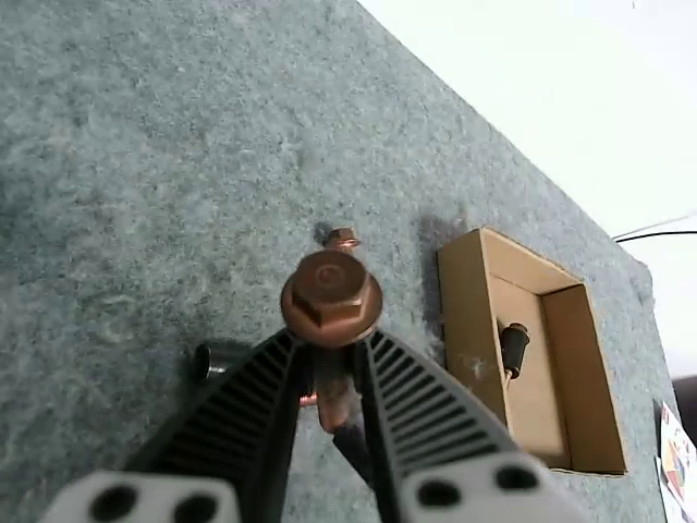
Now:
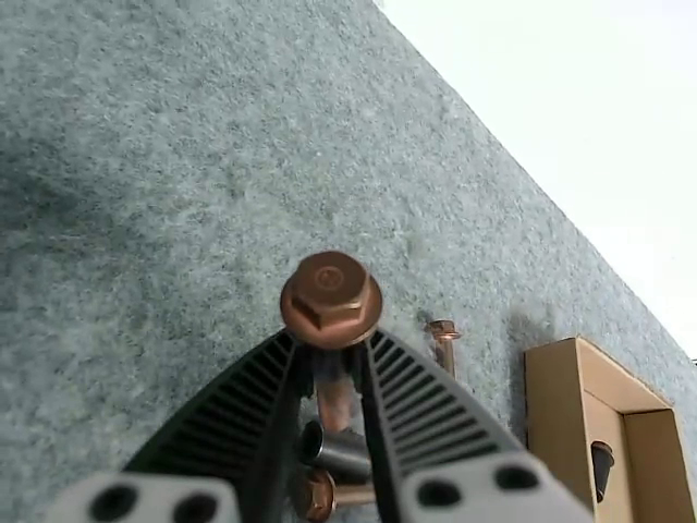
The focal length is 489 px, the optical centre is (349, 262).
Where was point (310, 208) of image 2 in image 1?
[178, 130]
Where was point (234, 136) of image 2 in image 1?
[71, 58]
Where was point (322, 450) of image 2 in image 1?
[211, 371]
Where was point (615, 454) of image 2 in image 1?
[533, 333]
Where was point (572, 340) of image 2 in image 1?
[477, 231]
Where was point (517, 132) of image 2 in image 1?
[414, 27]
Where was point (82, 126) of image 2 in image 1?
out of view
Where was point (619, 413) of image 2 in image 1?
[536, 295]
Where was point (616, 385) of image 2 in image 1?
[528, 269]
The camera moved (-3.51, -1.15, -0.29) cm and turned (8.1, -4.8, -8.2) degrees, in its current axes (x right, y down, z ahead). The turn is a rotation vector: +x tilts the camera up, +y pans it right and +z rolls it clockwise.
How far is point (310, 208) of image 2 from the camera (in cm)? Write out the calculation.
Match in image 1: (178, 130)
Lens distortion: small
Corrected for the turn = (178, 130) rotated by (-8.1, 4.8, 8.2) degrees = (242, 185)
Disparity in x = 242 - 310 = -68 px
Pixels from centre = 242 - 349 = -107 px
Depth = (focal length * move right - pixels from centre * move ahead) / disparity = (489 * (-3.51) - (-107) * (-0.29)) / (-68) = (-1716.39 - 31.03) / (-68) = -1747.42 / (-68) = 25.7 cm
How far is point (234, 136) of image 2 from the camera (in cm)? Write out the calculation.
Match in image 1: (71, 58)
Lens distortion: small
Corrected for the turn = (71, 58) rotated by (-8.1, 4.8, 8.2) degrees = (159, 110)
Disparity in x = 159 - 234 = -75 px
Pixels from centre = 159 - 349 = -190 px
Depth = (focal length * move right - pixels from centre * move ahead) / disparity = (489 * (-3.51) - (-190) * (-0.29)) / (-75) = (-1716.39 - 55.1) / (-75) = -1771.49 / (-75) = 23.6 cm
